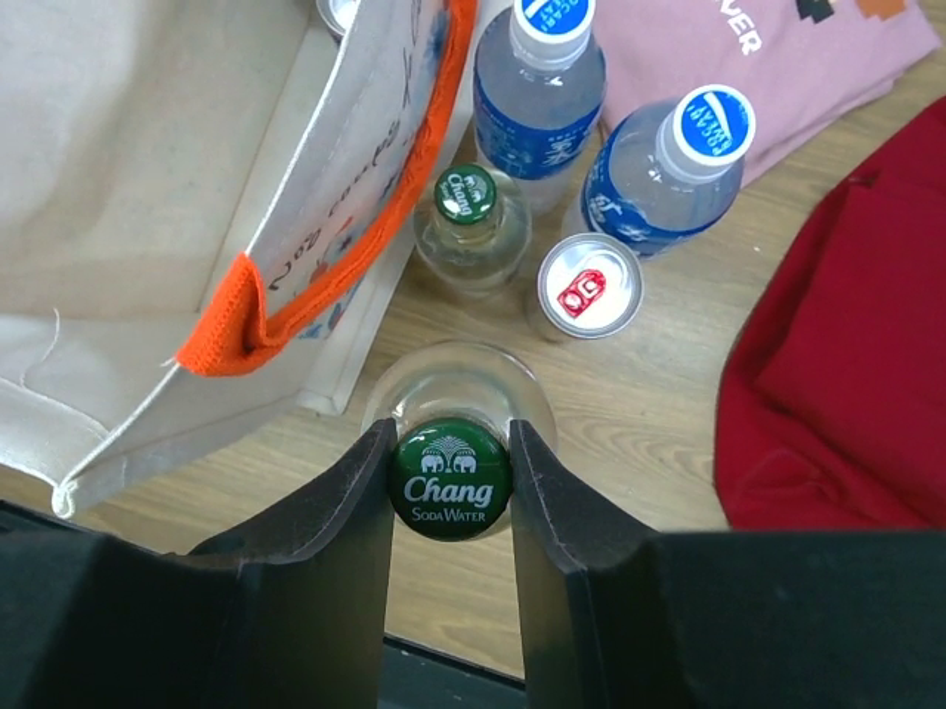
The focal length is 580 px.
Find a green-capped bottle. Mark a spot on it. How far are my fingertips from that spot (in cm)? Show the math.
Where the fingertips would meet: at (453, 434), depth ≈ 14.9 cm
Green-capped bottle: at (470, 217), depth ≈ 25.0 cm
Ahead = object depth - fingertip depth = 25.0 - 14.9 = 10.1 cm
Right of the fingertips ≈ 0.3 cm
Down from the fingertips ≈ -8.0 cm
Total distance = sqrt(ahead^2 + right^2 + down^2) = sqrt(10.1^2 + 0.3^2 + (-8.0)^2) = 12.9 cm
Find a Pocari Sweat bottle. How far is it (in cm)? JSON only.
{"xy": [540, 59], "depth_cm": 22.1}
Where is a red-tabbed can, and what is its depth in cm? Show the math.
Position in the image: (586, 296)
Edge pixels: (535, 287), (643, 287)
Size in the image = 643 - 535 = 108 px
True size ≈ 5.2 cm
Distance from the camera = focal length * true size / size in the image = 580 * 5.2 / 108 = 27.9 cm
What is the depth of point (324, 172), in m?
0.195
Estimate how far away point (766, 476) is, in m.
0.399
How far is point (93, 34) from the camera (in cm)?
25.7
